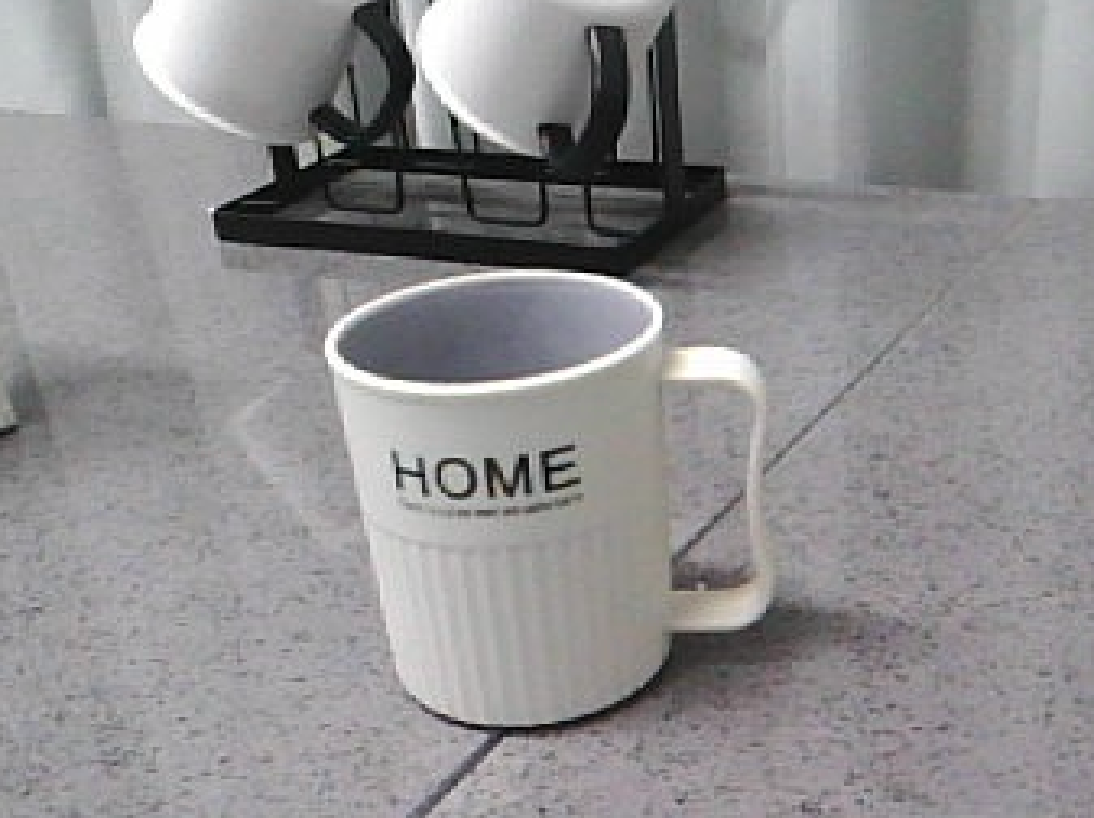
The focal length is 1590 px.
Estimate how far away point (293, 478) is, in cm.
54.2
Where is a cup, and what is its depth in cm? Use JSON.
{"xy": [501, 394], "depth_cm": 35.6}
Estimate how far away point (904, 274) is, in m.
0.680
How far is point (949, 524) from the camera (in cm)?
48.6
